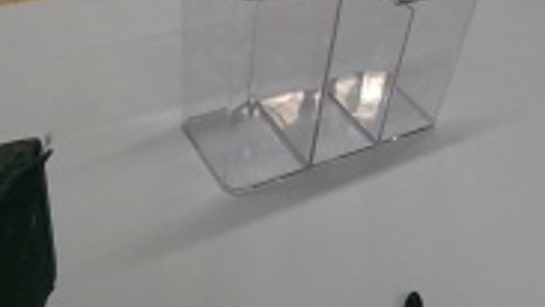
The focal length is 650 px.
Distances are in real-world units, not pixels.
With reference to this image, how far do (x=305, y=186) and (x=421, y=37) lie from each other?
0.286 feet

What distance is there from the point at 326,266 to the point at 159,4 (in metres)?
0.23

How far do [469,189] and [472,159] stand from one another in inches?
0.91

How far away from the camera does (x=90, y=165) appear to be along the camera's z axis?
30.5cm

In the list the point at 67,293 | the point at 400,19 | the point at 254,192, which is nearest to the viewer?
the point at 67,293

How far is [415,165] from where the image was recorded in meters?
0.33

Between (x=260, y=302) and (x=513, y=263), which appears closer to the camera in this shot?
(x=260, y=302)

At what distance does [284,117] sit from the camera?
0.28 m

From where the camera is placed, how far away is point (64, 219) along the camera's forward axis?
279 millimetres

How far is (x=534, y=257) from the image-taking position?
0.29m

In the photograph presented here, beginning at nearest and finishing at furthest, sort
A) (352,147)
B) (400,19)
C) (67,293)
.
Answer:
(67,293)
(400,19)
(352,147)

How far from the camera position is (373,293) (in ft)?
0.87

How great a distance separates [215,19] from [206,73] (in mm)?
31

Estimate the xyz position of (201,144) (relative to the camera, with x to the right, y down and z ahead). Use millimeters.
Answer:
(-34, -5, 312)

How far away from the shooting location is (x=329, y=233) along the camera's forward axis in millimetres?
287

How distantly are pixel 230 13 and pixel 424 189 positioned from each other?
13.5 cm

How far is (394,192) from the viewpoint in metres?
0.31

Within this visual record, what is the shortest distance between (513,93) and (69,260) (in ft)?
0.87

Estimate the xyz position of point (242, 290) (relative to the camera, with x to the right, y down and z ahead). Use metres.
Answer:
(-0.012, 0.055, 0.261)

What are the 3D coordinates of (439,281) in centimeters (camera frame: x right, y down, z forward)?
(7.0, 5.4, 27.4)

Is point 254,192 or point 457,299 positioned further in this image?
point 254,192

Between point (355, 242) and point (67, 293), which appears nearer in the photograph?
point (67, 293)

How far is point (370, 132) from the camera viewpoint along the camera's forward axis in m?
0.32
